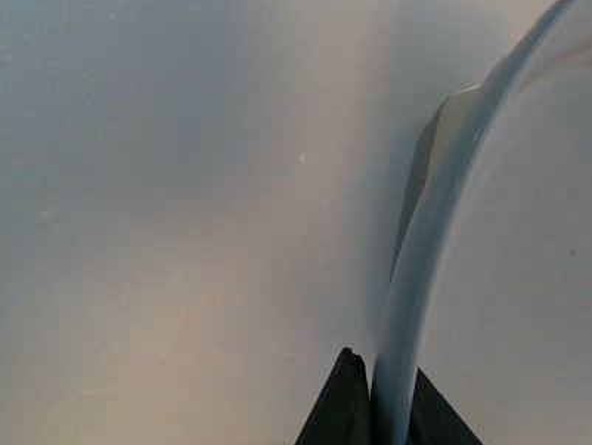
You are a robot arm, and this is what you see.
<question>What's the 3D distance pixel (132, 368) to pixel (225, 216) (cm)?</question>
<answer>11 centimetres.</answer>
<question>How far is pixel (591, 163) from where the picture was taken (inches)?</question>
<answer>5 inches.</answer>
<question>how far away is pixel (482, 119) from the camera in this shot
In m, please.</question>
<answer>0.09 metres.</answer>
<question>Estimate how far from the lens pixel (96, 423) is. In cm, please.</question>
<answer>33 centimetres.</answer>
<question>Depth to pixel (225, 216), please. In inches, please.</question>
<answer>15 inches.</answer>
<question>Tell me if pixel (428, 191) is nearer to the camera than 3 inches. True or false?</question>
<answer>False.</answer>
